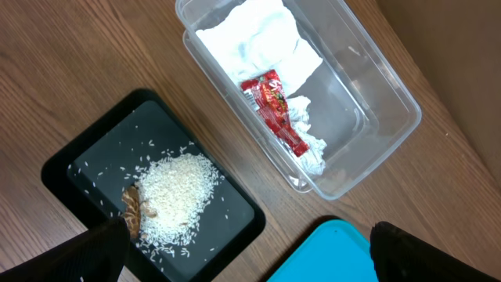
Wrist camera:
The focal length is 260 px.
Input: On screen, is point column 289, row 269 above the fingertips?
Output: no
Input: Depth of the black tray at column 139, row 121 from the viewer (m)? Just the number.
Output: 0.382
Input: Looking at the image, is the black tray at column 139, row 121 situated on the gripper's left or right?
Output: left
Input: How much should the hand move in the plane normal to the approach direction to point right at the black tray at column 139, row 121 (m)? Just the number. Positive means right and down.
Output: (-0.169, 0.068)
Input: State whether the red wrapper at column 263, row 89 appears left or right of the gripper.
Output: right
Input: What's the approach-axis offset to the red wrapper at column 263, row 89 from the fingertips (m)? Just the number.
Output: 0.301
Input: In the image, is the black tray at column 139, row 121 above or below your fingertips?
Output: above
